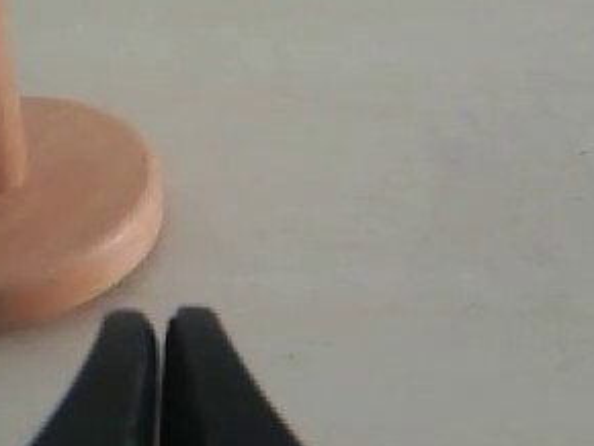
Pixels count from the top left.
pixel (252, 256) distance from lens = 15 inches
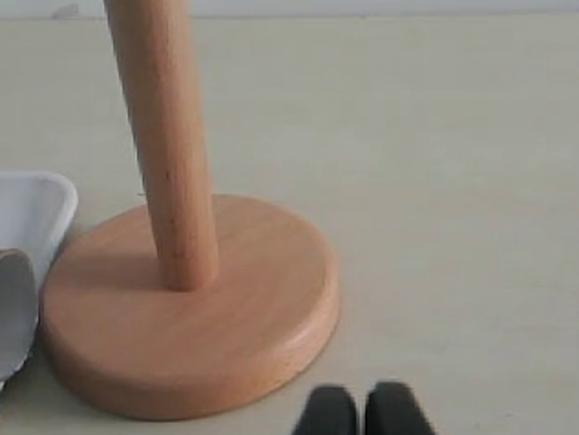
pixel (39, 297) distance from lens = 15 inches
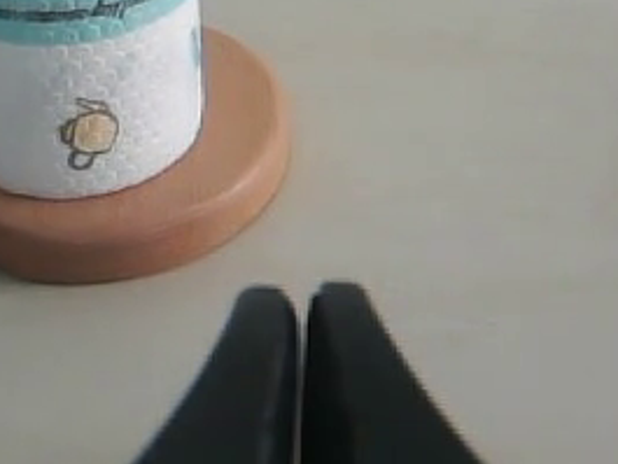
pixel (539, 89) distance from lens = 17 inches
